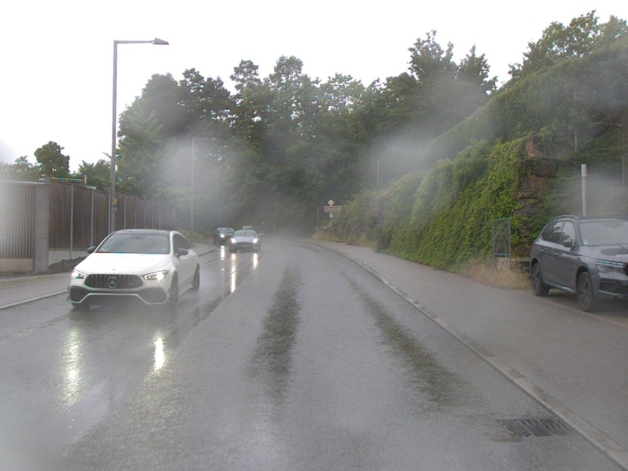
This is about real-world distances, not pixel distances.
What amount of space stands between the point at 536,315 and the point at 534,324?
1.14 metres

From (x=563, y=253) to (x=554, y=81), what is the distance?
8016 mm

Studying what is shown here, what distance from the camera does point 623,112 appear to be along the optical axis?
18351 millimetres

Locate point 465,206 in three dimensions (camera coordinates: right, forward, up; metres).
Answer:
(4.70, 22.11, 0.86)

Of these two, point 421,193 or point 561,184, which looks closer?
point 561,184

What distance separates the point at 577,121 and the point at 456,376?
42.5 ft

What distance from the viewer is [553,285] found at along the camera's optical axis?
45.8 ft

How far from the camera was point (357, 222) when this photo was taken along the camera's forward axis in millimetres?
53060

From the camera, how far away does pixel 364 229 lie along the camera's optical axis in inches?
1962

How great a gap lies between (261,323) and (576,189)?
10370mm

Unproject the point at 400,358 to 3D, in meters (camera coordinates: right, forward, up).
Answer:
(1.00, 8.31, -1.36)

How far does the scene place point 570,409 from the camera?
19.6ft

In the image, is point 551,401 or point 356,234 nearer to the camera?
point 551,401

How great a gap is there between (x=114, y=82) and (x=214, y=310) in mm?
15905

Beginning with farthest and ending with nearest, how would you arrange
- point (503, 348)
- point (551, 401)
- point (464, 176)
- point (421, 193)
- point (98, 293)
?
point (421, 193) → point (464, 176) → point (98, 293) → point (503, 348) → point (551, 401)

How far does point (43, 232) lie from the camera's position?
85.1ft

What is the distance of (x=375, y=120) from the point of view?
78.5 meters

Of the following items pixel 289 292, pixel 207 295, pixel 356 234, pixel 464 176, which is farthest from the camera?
pixel 356 234

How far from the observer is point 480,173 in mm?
21671

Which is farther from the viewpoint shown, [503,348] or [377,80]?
[377,80]

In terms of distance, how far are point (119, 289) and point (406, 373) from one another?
7576 mm

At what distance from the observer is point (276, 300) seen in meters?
15.1

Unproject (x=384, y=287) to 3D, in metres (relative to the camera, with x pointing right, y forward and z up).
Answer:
(1.76, 17.90, -1.24)
